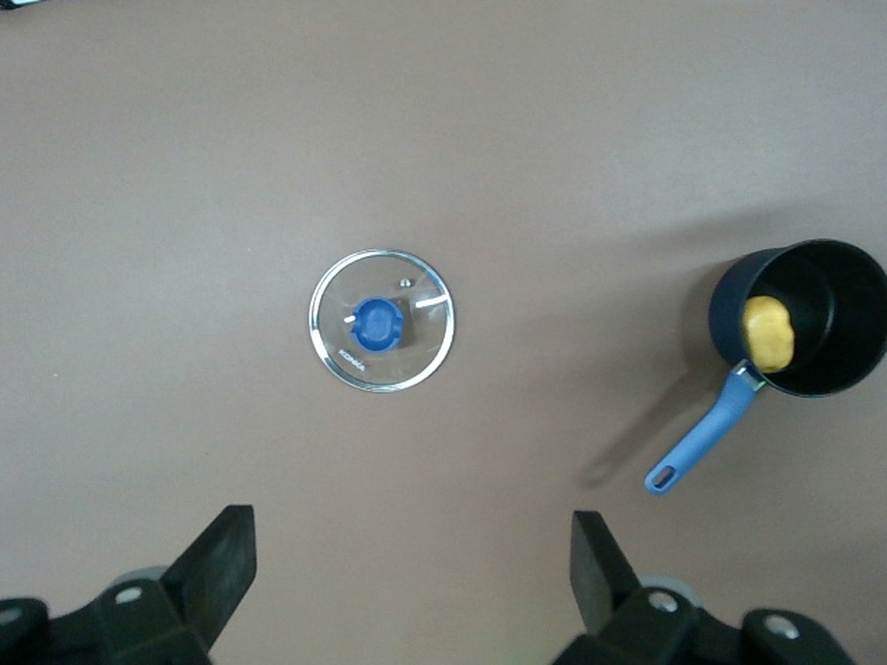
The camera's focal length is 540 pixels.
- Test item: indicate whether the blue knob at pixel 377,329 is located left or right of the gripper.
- left
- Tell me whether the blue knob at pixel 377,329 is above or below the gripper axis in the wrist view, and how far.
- 3.5 cm up
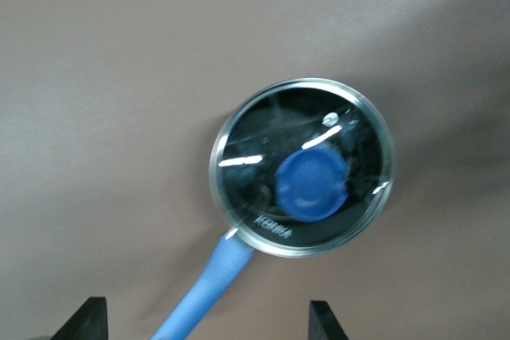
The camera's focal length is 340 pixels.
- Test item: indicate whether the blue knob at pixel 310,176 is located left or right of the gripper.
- right
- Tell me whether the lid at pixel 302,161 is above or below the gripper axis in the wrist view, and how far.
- 7.5 cm up
